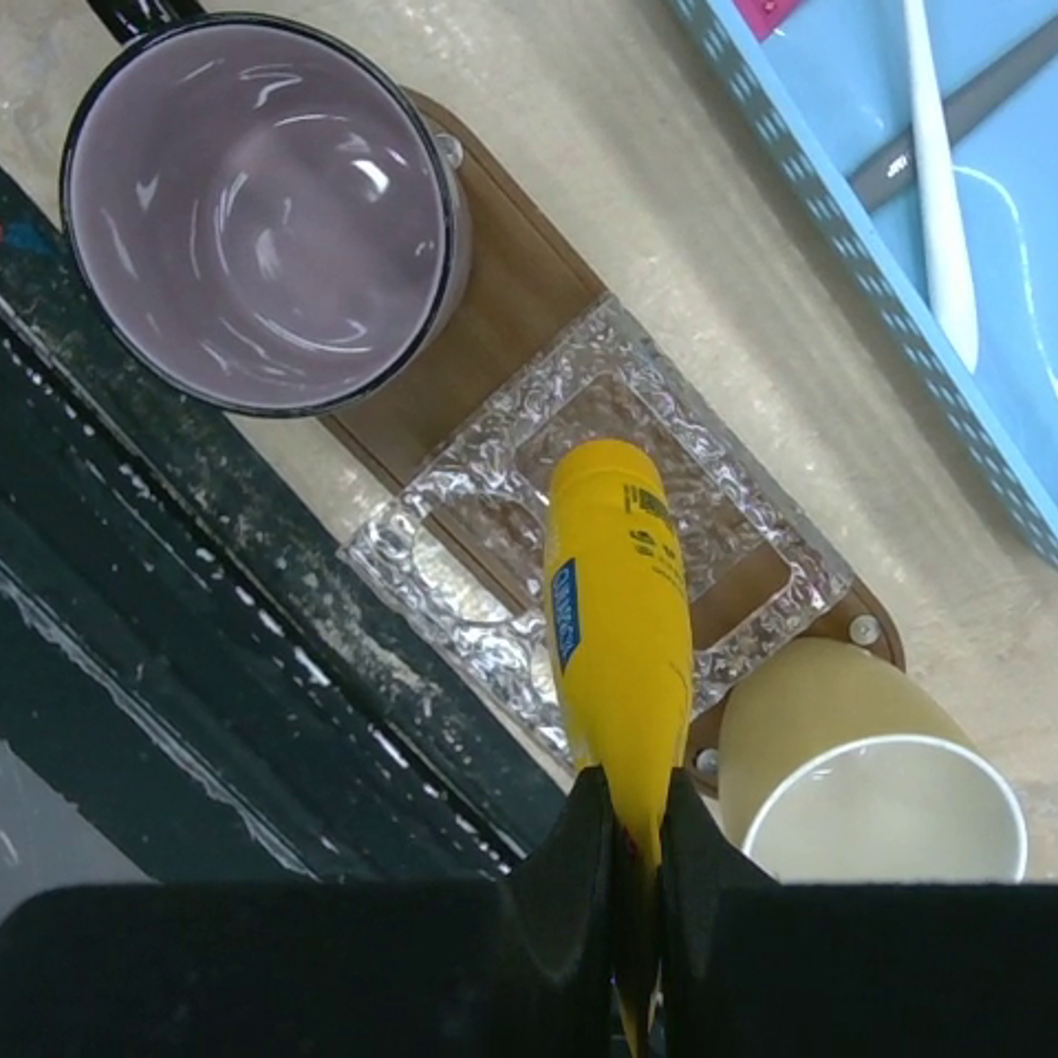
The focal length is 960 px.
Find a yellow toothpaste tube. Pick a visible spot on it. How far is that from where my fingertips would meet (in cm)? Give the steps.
Where the fingertips would meet: pixel (639, 777), depth ≈ 14.6 cm
Yellow toothpaste tube: pixel (613, 596), depth ≈ 16.8 cm
Forward = object depth − fingertip depth = 16.8 − 14.6 = 2.2 cm
Right of the fingertips ≈ -0.5 cm
Down from the fingertips ≈ -2.6 cm
Total distance = √(forward² + right² + down²) = √(2.2² + (-0.5)² + (-2.6)²) = 3.4 cm
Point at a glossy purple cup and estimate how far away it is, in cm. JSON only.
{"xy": [254, 210], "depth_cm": 28.8}
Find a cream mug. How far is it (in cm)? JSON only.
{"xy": [869, 796], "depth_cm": 31.6}
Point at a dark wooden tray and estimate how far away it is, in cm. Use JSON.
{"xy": [519, 289], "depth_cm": 31.5}
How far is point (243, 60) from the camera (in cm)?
22.4
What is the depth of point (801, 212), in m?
0.34
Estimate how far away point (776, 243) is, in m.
0.34
